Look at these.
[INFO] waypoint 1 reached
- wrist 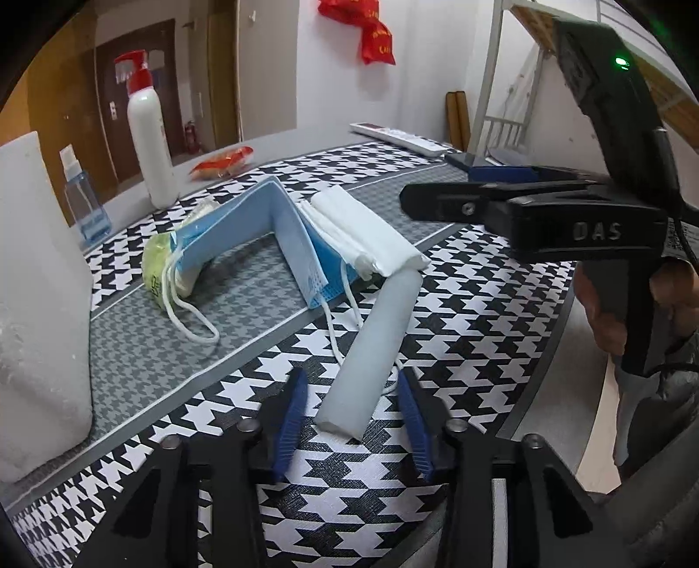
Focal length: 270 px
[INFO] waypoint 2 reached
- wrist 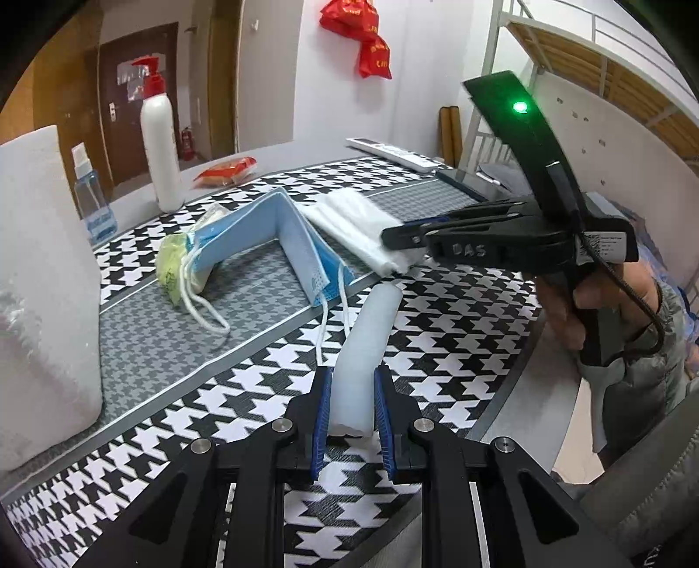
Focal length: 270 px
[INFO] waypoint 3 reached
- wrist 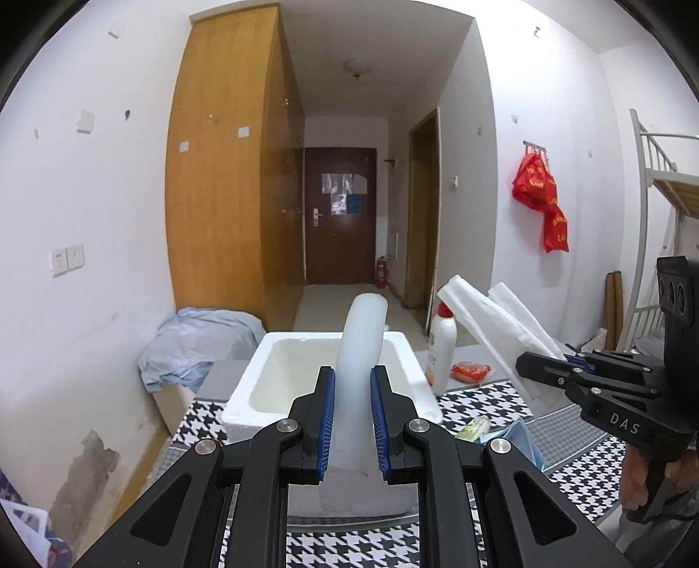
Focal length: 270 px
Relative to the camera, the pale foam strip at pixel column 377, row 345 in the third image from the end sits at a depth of 13.1 centimeters.
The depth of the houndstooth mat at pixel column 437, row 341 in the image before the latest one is 17.0 centimeters.
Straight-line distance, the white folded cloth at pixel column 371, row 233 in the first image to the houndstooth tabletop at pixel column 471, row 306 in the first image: 8.6 centimeters.
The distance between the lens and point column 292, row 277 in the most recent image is 259.4 centimeters.
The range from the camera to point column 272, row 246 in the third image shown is 162.7 centimeters.
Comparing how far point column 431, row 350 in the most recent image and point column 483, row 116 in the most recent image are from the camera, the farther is point column 483, row 116 in the most recent image.
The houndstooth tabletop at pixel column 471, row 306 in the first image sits 16.9 centimeters from the camera.
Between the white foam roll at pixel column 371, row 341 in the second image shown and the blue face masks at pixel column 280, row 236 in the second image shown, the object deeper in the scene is the blue face masks.
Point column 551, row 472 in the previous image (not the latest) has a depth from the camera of 10.7 centimeters.
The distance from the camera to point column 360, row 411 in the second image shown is 11.4 centimeters.
